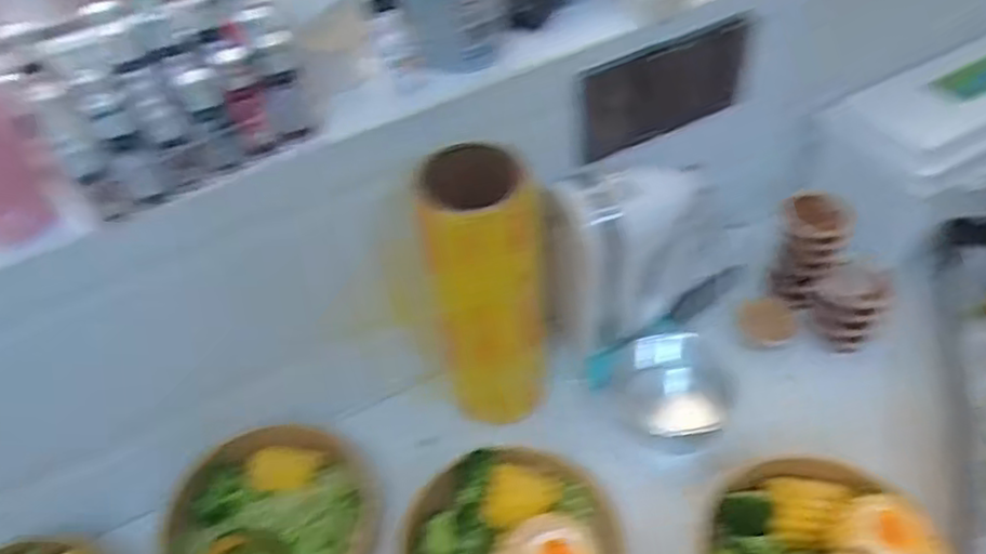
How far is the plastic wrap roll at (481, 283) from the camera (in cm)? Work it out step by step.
Endpoints: (479, 142), (486, 422)
Actual span ≈ 23.9 cm
Apparent span = √((486 - 479)² + (422 - 142)²) = 280 px
Focal length ≈ 750 px
Distance from the camera = focal length × actual span / apparent span = 750 × 23.9 / 280 = 64.0 cm
